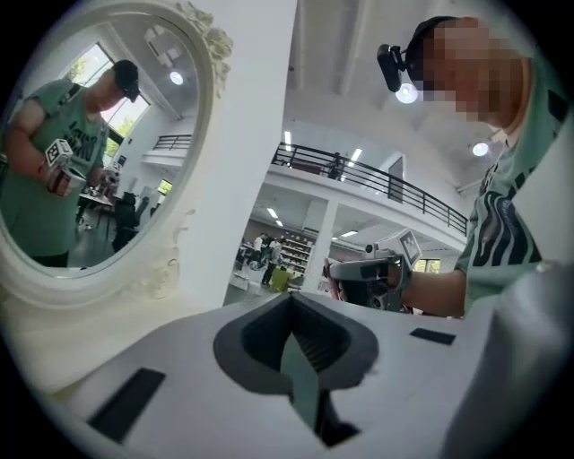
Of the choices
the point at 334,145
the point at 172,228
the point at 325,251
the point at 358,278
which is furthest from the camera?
the point at 334,145

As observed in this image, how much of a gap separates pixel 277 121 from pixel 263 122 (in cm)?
29.2

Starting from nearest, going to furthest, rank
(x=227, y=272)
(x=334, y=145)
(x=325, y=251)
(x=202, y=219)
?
(x=202, y=219)
(x=227, y=272)
(x=325, y=251)
(x=334, y=145)

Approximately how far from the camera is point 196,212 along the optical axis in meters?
0.401

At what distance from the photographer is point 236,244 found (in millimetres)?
887

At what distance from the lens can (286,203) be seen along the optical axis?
392.3cm

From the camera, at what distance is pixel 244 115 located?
17.55 inches

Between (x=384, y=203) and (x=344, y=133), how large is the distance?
2.860m

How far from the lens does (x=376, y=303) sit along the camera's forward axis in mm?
194

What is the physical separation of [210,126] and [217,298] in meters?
0.911

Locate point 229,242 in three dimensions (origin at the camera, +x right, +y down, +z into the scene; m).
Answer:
(-0.348, 0.090, 0.754)

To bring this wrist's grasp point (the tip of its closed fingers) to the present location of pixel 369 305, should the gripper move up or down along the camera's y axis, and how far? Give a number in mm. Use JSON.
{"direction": "down", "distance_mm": 84}

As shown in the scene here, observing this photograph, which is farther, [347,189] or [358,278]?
[347,189]

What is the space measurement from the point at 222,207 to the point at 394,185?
162.17 inches

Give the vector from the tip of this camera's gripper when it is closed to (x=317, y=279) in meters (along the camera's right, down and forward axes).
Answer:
(0.562, 0.990, 2.467)

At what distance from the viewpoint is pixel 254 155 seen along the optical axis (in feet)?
2.317

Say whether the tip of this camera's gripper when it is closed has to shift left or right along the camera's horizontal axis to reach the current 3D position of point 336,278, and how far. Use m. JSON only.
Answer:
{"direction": "right", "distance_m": 0.066}

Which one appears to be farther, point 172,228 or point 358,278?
point 172,228

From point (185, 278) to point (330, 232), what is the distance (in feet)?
8.468

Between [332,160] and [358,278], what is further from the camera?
[332,160]

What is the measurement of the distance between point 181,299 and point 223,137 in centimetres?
61.7

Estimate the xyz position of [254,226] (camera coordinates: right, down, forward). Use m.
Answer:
(-1.682, -0.045, 6.522)

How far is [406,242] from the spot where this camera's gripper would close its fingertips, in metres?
0.219

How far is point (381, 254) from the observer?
223mm

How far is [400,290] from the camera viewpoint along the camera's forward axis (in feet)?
0.583

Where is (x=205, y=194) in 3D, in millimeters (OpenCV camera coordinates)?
(-285, -115, 418)

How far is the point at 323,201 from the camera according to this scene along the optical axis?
295.2cm
